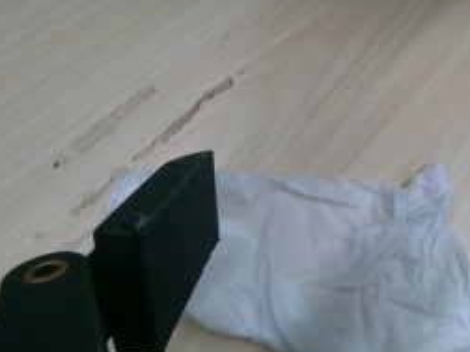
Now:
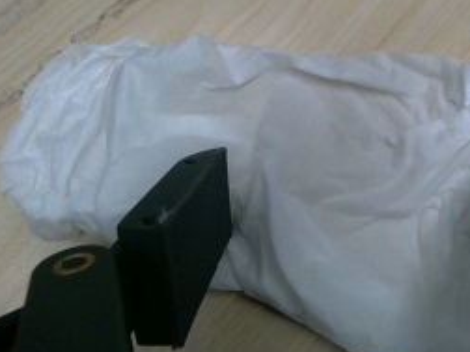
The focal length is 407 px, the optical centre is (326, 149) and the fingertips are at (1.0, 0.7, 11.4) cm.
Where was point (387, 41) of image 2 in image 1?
[346, 168]
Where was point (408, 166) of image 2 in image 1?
[357, 256]
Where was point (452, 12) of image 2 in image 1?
[390, 149]
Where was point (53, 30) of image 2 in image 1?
[119, 151]
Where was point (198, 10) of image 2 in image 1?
[221, 140]
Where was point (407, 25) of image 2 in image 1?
[360, 157]
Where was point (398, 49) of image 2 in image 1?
[353, 175]
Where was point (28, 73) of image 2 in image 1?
[103, 182]
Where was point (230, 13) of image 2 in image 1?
[242, 144]
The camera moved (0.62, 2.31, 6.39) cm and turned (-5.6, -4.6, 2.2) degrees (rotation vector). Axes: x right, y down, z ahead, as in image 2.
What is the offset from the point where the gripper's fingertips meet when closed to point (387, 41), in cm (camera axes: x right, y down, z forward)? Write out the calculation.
Match in image 1: (346, 168)
Lens distortion: small
Corrected for the turn = (346, 168) rotated by (5.6, 4.6, -2.2) degrees = (379, 127)
Disparity in y = 127 − 41 = 86 px
Pixels from centre = 127 − 149 = -22 px
Depth = (focal length × move down − pixels from centre × move ahead) / disparity = (407 × 2.31 − (-22) × 6.39) / 86 = (940.17 − (-140.58)) / 86 = 1080.75 / 86 = 12.6 cm
Right of the camera = (x − centre x) × depth / focal length = (387 − 326) × 12.6 / 407 = 1.9 cm
Down from the camera = (y − centre y) × depth / focal length = (41 − 149) × 12.6 / 407 = -3.3 cm
From the fingertips = (right, down, depth) − fingertips = (1.9, -3.3, 12.6) − (1.0, 0.7, 11.4) = (0.9, -4.0, 1.2) cm
Between the fingers? no
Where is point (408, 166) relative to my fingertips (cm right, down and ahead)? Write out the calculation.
Match in image 1: (357, 256)
Lens distortion: small
Corrected for the turn = (357, 256) rotated by (5.6, 4.6, -2.2) degrees = (392, 213)
Disparity in y = 213 − 166 = 47 px
Pixels from centre = 213 − 149 = 64 px
Depth = (focal length × move down − pixels from centre × move ahead) / disparity = (407 × 2.31 − 64 × 6.39) / 47 = (940.17 − 408.96) / 47 = 531.21 / 47 = 11.3 cm
Right of the camera = (x − centre x) × depth / focal length = (408 − 326) × 11.3 / 407 = 2.3 cm
Down from the camera = (y − centre y) × depth / focal length = (166 − 149) × 11.3 / 407 = 0.5 cm
From the fingertips = (right, down, depth) − fingertips = (2.3, 0.5, 11.3) − (1.0, 0.7, 11.4) = (1.3, -0.2, -0.1) cm
Between the fingers? yes
